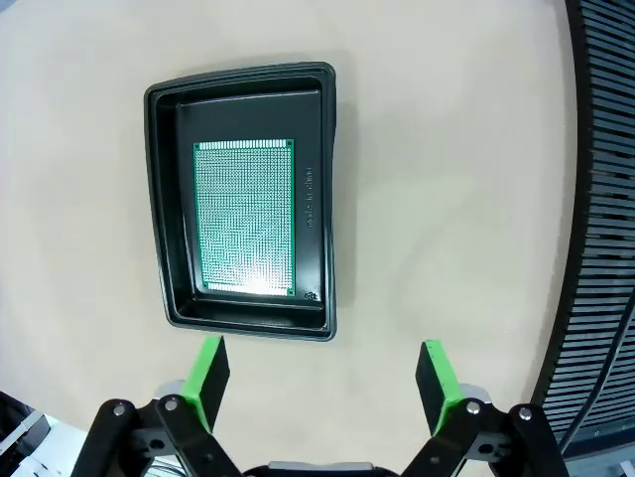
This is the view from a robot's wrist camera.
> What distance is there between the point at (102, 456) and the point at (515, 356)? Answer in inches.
Somewhere around 11.9 inches.
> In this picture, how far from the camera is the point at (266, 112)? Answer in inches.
9.5 inches from the camera.
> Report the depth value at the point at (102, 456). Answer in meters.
0.069 meters from the camera.
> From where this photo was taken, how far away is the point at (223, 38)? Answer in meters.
0.232 meters.
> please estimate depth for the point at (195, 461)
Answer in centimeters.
Maybe 7.1 centimeters.
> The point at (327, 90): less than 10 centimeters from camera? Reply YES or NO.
NO.
